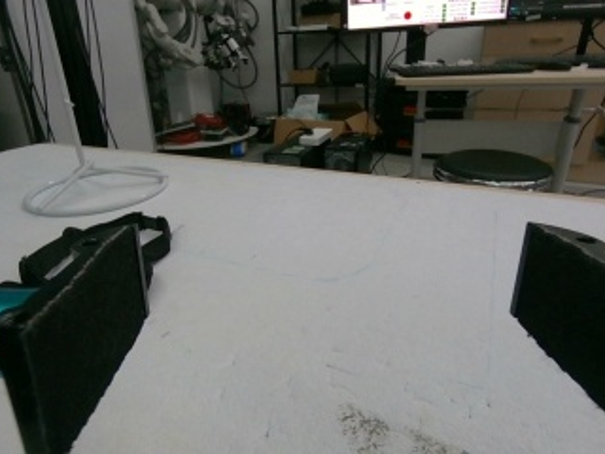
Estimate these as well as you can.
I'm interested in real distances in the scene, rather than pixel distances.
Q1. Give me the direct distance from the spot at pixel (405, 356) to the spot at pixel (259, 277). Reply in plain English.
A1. 10.2 centimetres

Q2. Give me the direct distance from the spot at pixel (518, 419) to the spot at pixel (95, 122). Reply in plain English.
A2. 161.5 centimetres

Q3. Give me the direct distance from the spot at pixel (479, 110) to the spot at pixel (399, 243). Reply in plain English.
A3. 234.6 centimetres

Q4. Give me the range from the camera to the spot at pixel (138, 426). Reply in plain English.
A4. It's about 15.7 centimetres away.

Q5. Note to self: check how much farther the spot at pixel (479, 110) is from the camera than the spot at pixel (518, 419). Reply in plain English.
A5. 218.7 centimetres.

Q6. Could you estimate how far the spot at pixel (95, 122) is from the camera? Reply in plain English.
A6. 146.1 centimetres.

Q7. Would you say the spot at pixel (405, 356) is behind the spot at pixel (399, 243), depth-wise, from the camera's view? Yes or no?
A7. No

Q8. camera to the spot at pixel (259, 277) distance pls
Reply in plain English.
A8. That's 25.6 centimetres.

